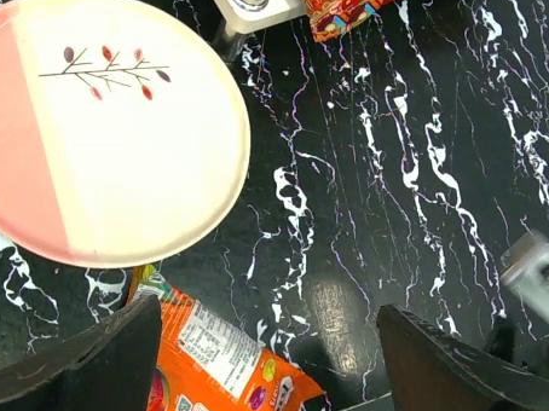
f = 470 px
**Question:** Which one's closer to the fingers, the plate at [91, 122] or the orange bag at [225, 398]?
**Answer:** The orange bag

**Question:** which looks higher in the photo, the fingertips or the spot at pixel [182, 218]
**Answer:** The spot at pixel [182, 218]

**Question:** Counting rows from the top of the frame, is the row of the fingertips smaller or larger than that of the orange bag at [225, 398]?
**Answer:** Smaller

